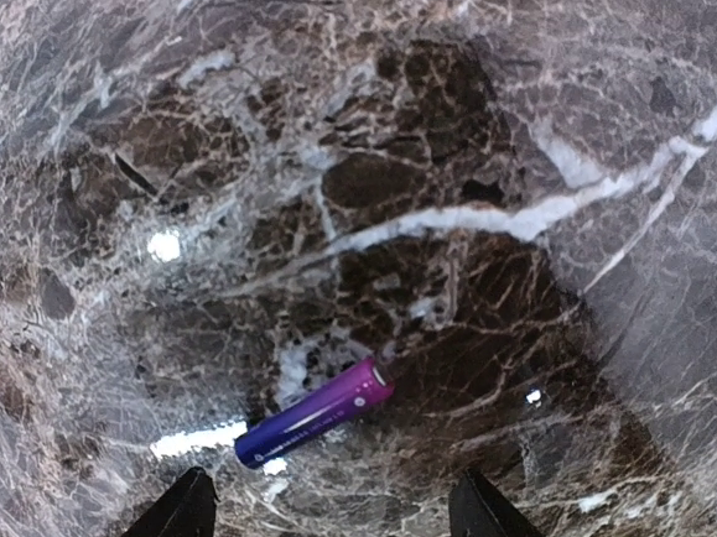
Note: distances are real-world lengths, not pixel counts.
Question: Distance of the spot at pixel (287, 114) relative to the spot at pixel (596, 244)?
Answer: 7 cm

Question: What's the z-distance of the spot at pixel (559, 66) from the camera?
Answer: 8 cm

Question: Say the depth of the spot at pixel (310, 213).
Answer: 9 cm

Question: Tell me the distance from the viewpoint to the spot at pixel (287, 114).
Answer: 9 cm

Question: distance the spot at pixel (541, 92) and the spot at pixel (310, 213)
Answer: 6 cm

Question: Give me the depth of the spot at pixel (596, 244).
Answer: 9 cm

